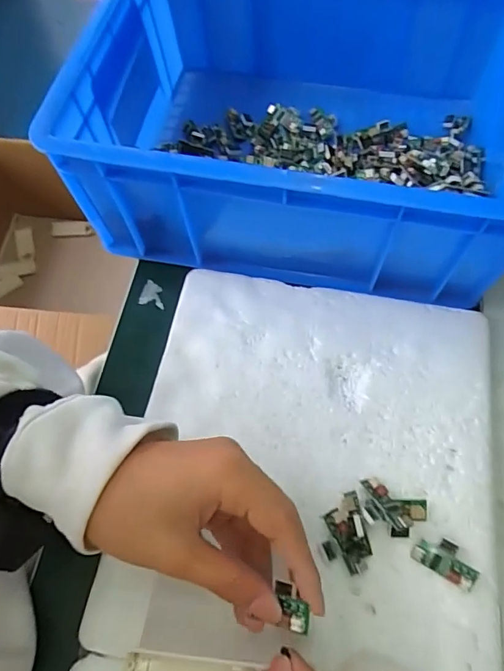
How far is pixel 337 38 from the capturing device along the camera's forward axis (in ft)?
1.360

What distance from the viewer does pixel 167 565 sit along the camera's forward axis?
0.750 ft

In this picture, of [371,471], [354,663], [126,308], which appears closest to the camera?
[354,663]

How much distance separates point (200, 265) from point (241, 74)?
23.5 centimetres

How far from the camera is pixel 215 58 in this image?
468 millimetres

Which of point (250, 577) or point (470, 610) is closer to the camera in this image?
point (250, 577)

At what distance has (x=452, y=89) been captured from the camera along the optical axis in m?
0.436

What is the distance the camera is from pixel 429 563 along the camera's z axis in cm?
27.9

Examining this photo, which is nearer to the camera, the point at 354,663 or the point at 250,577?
the point at 250,577

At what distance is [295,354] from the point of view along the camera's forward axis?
1.129 feet

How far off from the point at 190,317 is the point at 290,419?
0.115 meters

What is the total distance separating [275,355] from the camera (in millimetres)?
344

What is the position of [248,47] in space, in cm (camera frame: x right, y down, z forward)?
(-0.3, -29.2, 45.0)

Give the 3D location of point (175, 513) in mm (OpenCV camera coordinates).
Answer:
(-37, 87, 223)

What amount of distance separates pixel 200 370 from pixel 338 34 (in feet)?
1.114

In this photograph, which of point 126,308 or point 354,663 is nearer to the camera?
point 354,663

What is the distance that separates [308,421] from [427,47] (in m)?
0.366

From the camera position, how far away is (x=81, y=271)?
49.59 inches

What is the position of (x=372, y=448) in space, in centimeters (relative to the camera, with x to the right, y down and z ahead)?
(8.6, 8.0, 31.4)

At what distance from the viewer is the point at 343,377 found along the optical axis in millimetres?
342

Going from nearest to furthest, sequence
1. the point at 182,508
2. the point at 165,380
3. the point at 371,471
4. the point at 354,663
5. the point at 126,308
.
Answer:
the point at 182,508 < the point at 354,663 < the point at 371,471 < the point at 165,380 < the point at 126,308

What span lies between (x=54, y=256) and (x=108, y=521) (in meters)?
1.173

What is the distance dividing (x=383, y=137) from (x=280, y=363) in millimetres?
249
